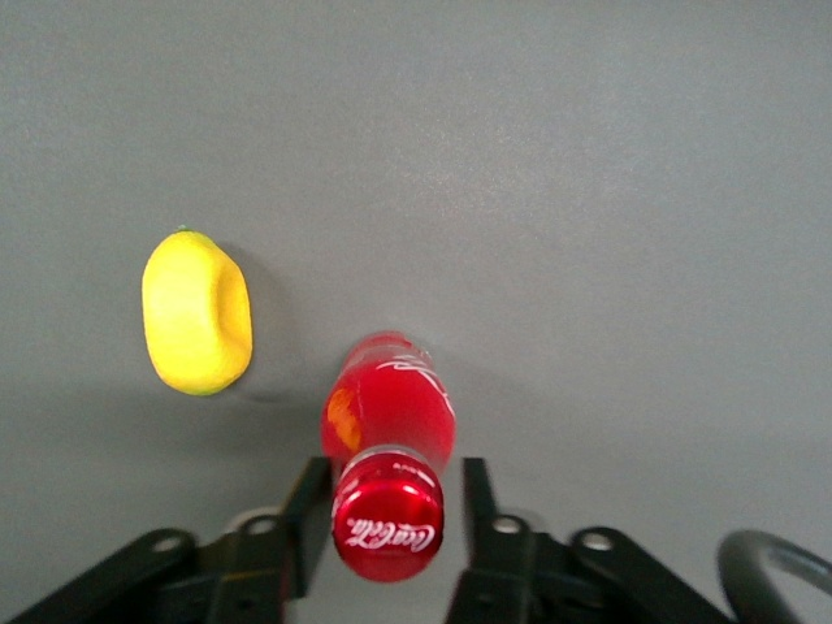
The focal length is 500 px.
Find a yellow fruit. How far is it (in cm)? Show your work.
Position in the image: (198, 312)
Edge pixels: (189, 231), (204, 395)
Size in the image = √((204 - 189)² + (395 - 231)²) = 165 px
Physical size ≈ 8.1 cm
Depth = focal length · physical size / size in the image = 500 · 8.1 / 165 = 24.5 cm
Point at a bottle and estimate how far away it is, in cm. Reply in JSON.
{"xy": [389, 414], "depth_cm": 14.6}
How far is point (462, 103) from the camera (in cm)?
28.3
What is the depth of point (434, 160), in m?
0.28
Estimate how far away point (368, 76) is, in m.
0.28
